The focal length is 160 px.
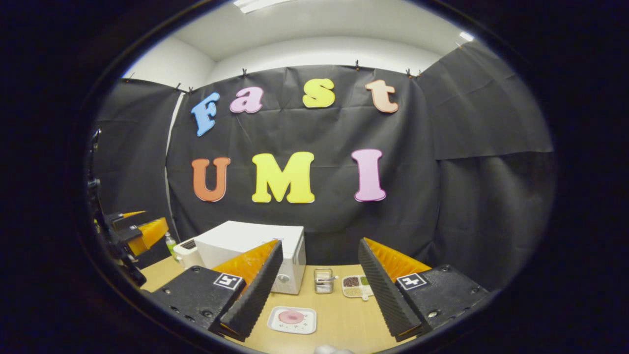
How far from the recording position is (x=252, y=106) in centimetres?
83.0

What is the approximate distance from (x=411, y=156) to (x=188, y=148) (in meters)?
1.407

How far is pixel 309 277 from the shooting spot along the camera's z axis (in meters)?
0.603

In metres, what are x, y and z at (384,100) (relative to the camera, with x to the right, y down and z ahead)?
(0.415, -0.555, 0.788)

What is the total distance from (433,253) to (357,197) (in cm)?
65.5

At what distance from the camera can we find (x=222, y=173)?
0.809 m

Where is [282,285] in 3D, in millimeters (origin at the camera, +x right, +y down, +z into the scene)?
(-122, 428, 442)

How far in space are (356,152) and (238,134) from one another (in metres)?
0.698

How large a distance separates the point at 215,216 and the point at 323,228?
2.143ft

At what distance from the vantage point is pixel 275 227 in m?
0.684

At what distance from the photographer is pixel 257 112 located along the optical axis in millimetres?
846

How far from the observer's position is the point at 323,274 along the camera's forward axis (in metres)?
0.573

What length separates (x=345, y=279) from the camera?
0.558 m

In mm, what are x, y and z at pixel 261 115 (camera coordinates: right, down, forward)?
(-331, -450, 847)

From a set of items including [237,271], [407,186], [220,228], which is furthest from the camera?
[407,186]

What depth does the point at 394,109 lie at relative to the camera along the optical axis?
77.7 centimetres

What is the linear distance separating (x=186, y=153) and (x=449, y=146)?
1.600 m

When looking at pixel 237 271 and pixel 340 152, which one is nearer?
pixel 237 271

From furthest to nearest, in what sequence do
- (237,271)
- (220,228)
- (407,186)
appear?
(407,186)
(220,228)
(237,271)

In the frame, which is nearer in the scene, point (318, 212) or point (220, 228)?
point (220, 228)

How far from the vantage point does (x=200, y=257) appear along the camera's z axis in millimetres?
447

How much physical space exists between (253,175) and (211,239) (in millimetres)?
479

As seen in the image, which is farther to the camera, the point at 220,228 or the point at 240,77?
the point at 240,77
